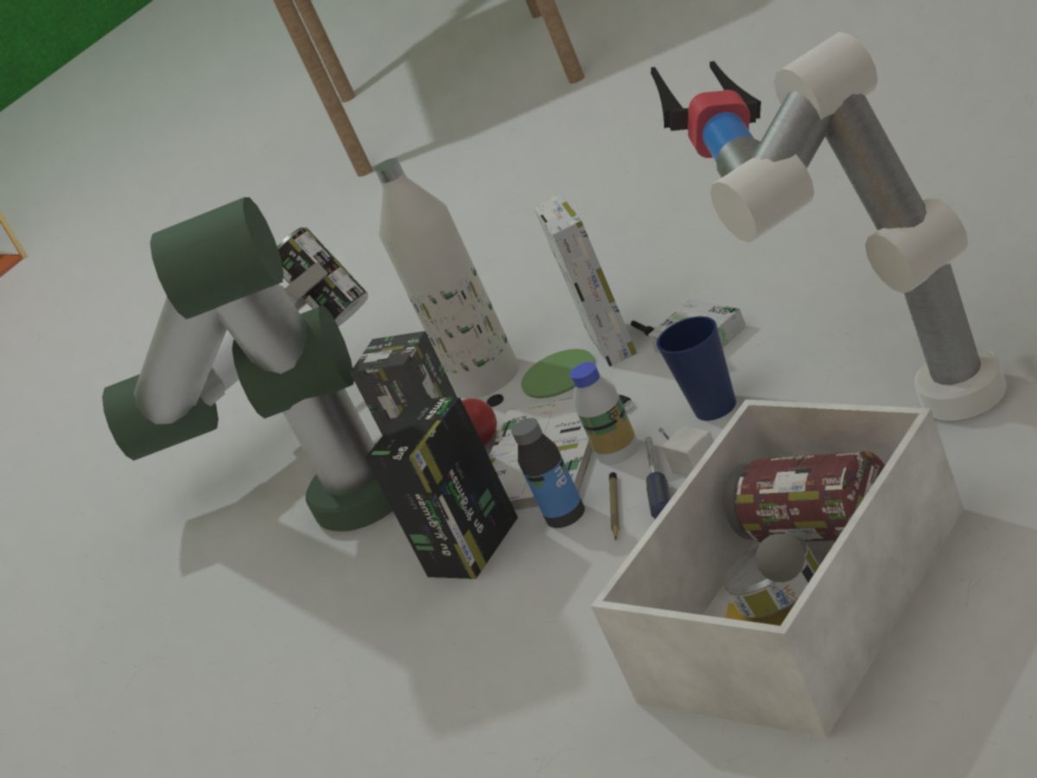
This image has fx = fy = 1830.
Determine whether the pen at <613, 504> is located at a distance greater than 4.4 m from the camera. Format: JSON
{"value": false}

What's the 3D distance the ball at <779, 557> to the box at <585, 279>, in meters? Format: JSON
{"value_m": 0.63}

Distance of the ball at <779, 557> from the lens, in meters? Format: JSON
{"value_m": 1.59}

